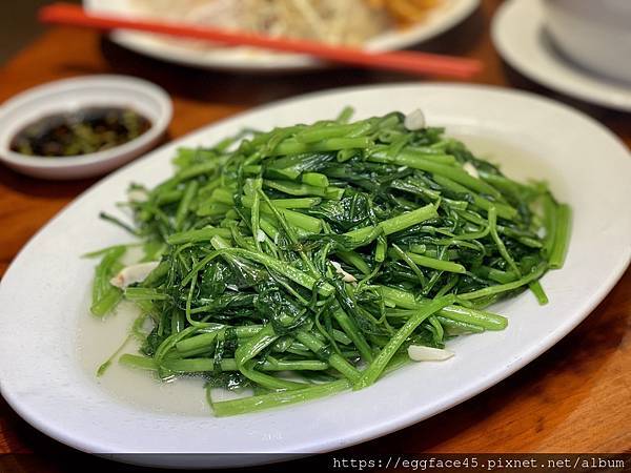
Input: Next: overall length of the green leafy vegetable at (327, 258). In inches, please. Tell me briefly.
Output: That's around 7.8 inches.
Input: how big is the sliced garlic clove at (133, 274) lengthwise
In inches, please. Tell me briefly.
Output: Roughly 0.9 inches at its longest.
